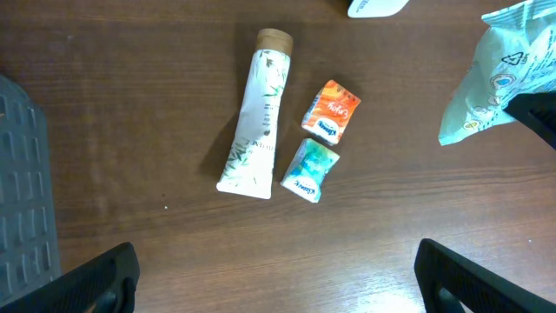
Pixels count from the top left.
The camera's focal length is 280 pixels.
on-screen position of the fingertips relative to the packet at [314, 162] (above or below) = below
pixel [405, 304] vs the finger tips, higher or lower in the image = lower
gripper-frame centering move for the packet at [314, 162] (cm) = right 4.6, down 9.4
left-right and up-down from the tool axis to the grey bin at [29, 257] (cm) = left 23.4, down 12.8
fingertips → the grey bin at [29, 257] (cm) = 29.3
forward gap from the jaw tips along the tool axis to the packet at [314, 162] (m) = 0.254
